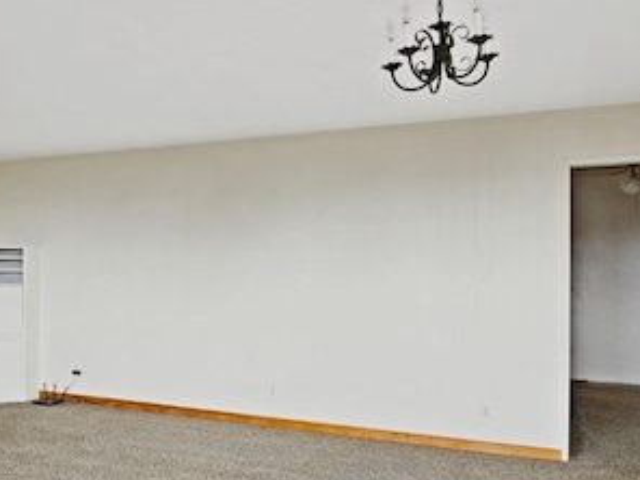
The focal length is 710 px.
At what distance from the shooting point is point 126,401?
6.64m

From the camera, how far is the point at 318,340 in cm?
605

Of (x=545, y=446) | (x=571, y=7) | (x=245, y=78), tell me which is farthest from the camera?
(x=545, y=446)

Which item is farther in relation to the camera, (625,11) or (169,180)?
(169,180)

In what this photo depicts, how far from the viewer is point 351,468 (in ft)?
16.2

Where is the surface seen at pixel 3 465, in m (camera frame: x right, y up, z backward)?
(-2.17, -1.55, -4.52)

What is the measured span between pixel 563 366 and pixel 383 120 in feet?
7.29

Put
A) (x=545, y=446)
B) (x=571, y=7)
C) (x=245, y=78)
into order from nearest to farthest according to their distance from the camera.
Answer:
1. (x=571, y=7)
2. (x=245, y=78)
3. (x=545, y=446)

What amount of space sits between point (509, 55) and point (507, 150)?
65.3 inches

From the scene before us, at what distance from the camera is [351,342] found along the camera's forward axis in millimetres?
5953

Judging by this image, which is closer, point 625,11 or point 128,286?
point 625,11

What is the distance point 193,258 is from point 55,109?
2.09 metres

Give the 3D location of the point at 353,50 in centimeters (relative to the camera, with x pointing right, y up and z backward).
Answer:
(15, 98, -390)

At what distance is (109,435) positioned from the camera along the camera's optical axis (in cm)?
551

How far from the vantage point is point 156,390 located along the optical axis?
6.55m

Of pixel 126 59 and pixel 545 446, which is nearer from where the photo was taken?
pixel 126 59

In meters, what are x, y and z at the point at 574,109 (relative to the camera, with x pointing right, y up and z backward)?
(1.73, 0.90, -5.51)

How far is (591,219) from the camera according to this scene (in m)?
9.60

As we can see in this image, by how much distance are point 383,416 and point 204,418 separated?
1632 mm

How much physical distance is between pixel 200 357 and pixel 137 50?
345 cm

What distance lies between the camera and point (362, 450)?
5415 millimetres

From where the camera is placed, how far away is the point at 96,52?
3.68 m

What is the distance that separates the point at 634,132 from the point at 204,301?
141 inches
